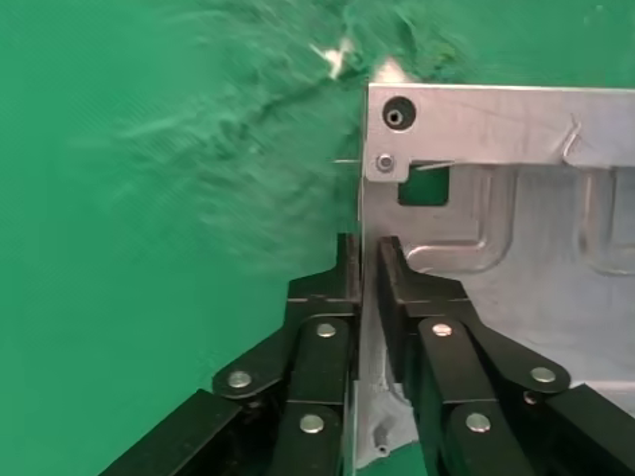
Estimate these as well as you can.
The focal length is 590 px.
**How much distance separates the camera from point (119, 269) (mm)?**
About 177 millimeters.

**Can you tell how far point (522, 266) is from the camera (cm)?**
About 16 centimeters.

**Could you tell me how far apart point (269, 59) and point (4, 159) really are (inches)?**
About 3 inches.

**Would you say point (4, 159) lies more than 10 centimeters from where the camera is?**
Yes.

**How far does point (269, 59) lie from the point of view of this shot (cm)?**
About 17 centimeters.

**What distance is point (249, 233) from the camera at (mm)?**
About 174 millimeters.

